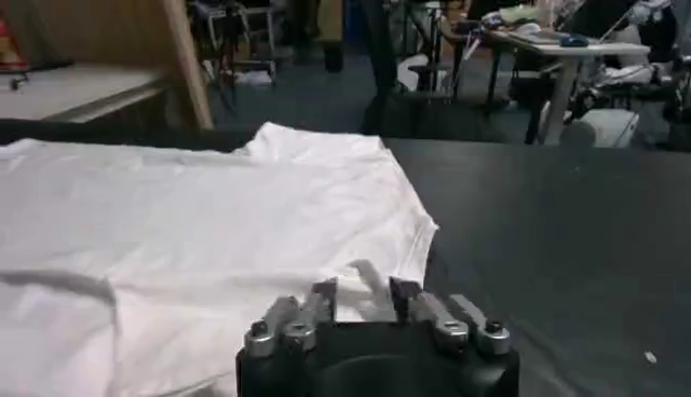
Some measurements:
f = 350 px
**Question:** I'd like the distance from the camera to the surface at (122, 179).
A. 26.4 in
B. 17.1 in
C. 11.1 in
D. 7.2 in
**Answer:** B

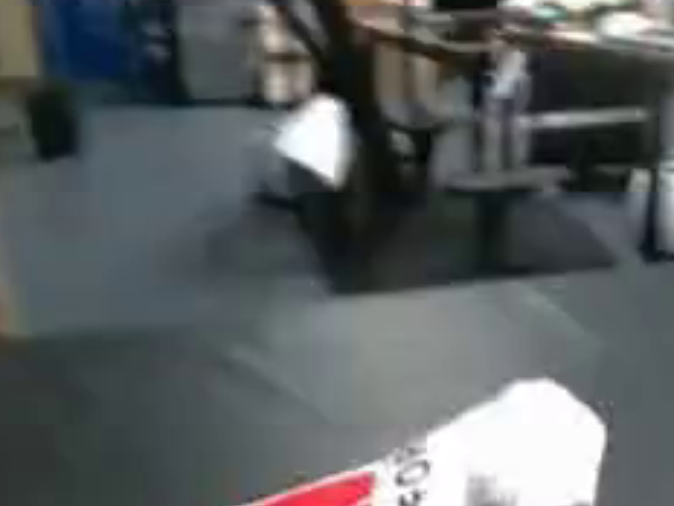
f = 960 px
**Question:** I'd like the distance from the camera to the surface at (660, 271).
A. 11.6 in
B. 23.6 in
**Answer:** B

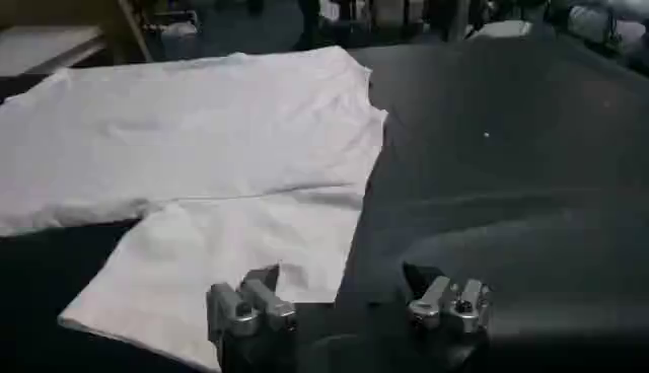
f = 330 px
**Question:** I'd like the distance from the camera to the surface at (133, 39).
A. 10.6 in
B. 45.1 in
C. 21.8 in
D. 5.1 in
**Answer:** B

